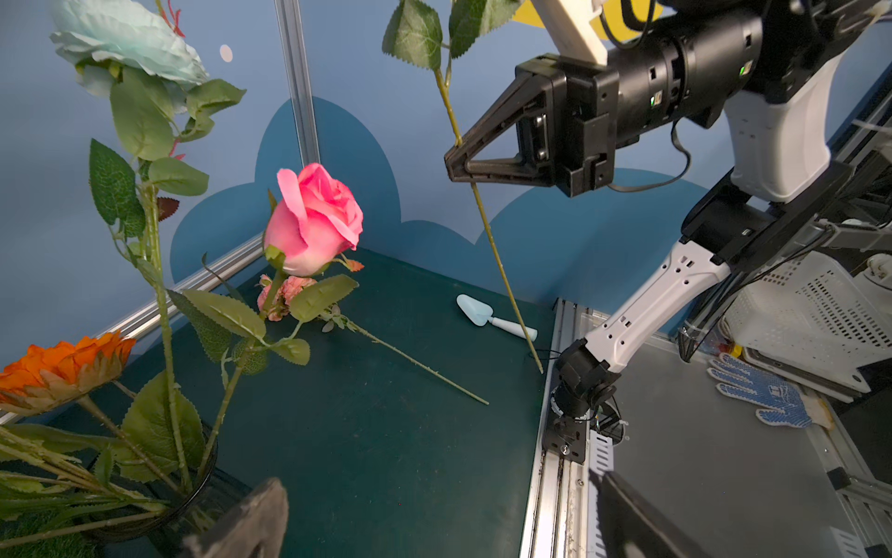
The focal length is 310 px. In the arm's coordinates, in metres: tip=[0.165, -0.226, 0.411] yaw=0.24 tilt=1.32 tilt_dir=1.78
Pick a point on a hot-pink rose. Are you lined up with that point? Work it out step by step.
Hot-pink rose: pixel (314, 227)
Going straight down, the gripper lands: below the picture
Offset right in the picture ≈ -0.065 m
Offset up in the picture ≈ 0.102 m
Picture right, in the arm's axes = (cos(yaw), sin(yaw)) = (cos(0.24), sin(0.24)) = (0.971, 0.238)
Picture up, in the arm's axes = (-sin(yaw), cos(yaw)) = (-0.238, 0.971)
Move = offset right × picture right + offset up × picture up = -0.065 × (0.971, 0.238) + 0.102 × (-0.238, 0.971) = (-0.087, 0.084) m
Target = tip + move = (0.165, -0.226) + (-0.087, 0.084) = (0.078, -0.142) m
Length of the move = √((-0.087)² + 0.084²) = 0.121 m
Lined up (within 0.02 m)? 0.121 ≥ 0.02, so no
